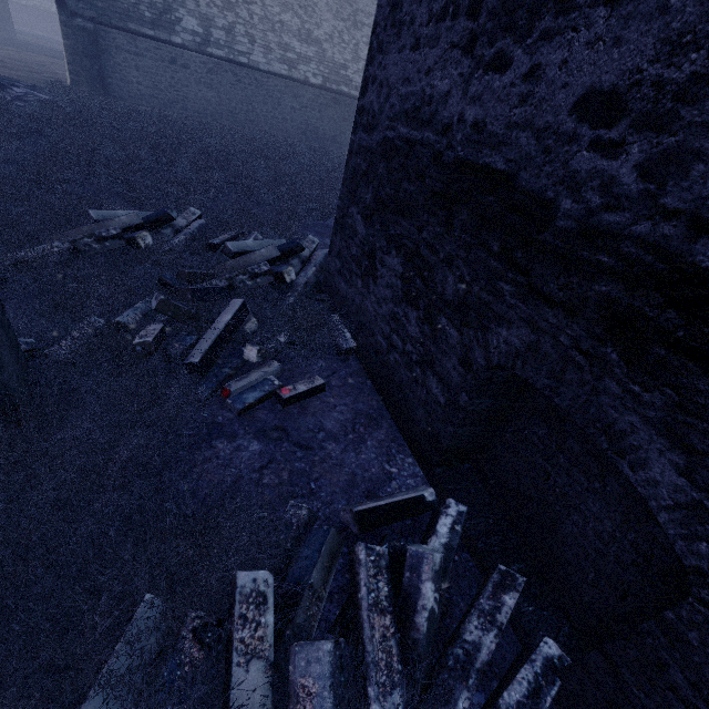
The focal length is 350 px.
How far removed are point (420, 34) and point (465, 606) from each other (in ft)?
14.8

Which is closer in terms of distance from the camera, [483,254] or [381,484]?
[483,254]

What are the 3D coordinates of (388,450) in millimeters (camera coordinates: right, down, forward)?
(322, 914, 3383)

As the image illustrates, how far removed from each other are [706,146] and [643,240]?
1.21 feet

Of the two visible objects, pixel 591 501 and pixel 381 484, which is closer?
pixel 591 501

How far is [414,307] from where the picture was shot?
127 inches

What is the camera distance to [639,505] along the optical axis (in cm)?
198

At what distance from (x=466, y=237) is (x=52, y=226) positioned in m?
5.05

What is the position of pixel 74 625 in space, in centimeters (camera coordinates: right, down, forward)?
(-135, 131, 171)

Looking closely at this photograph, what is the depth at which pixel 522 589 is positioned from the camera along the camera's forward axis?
2.46 meters

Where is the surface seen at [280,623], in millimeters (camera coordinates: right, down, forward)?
(-372, 1357, 1790)

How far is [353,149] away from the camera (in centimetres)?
438

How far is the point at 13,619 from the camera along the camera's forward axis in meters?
1.61

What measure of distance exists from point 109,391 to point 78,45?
21649mm

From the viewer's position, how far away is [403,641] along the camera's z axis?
79.8 inches

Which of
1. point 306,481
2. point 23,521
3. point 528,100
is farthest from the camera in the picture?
point 306,481

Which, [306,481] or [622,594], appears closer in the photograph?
[622,594]

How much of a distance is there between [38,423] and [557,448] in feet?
11.7

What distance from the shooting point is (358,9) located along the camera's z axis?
70.9 feet

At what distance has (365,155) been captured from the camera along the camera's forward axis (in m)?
4.09

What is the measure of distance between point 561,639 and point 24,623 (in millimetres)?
2917

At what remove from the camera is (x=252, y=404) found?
3363 mm

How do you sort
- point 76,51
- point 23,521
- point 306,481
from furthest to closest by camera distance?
point 76,51 → point 306,481 → point 23,521
